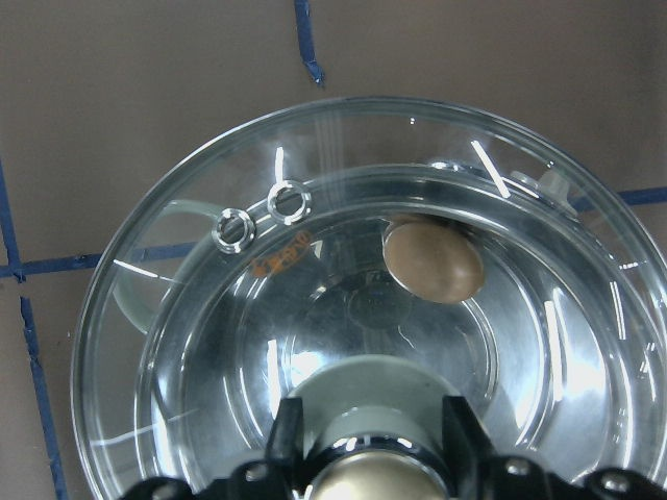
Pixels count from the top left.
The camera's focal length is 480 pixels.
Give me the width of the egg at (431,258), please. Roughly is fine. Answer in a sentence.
A grasp on the egg at (431,258) requires a jaw opening of about 4 cm.
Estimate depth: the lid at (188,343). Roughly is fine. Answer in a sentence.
Along the camera's viewing axis, the lid at (188,343) is 23 cm out.
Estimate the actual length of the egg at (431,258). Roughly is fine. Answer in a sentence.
The longest visible dimension of the egg at (431,258) is 6 cm.
